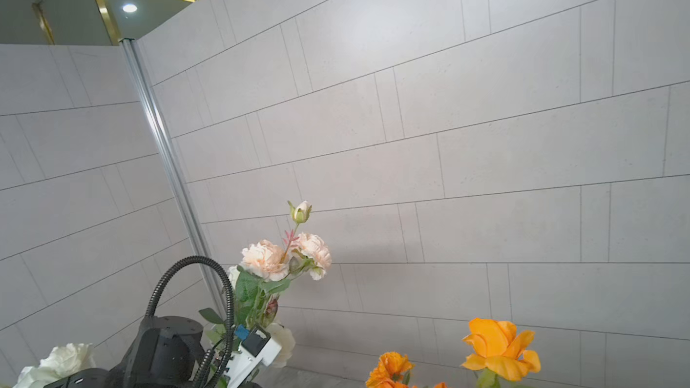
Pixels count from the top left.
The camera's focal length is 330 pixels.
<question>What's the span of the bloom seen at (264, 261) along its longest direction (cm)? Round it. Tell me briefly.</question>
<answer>7 cm end to end.</answer>
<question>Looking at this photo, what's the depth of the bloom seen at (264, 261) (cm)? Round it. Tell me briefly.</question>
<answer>Somewhere near 48 cm.</answer>
